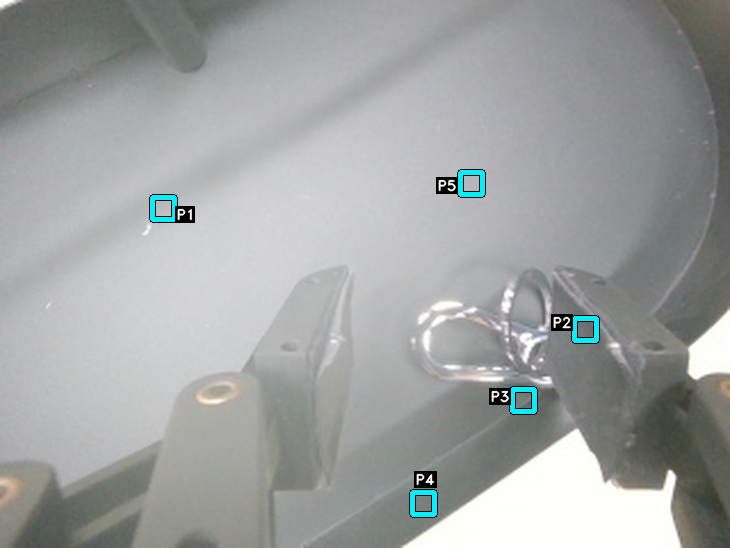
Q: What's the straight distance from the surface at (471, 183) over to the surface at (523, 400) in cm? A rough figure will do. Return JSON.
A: {"estimate_cm": 7}
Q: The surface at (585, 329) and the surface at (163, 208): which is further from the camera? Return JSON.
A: {"estimate": "surface at (163, 208)"}
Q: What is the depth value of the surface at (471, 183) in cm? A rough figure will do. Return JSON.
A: {"estimate_cm": 15}
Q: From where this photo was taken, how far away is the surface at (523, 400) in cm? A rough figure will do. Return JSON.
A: {"estimate_cm": 15}
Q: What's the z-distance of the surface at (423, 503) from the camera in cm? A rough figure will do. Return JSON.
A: {"estimate_cm": 13}
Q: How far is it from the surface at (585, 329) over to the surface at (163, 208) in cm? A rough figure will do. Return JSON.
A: {"estimate_cm": 12}
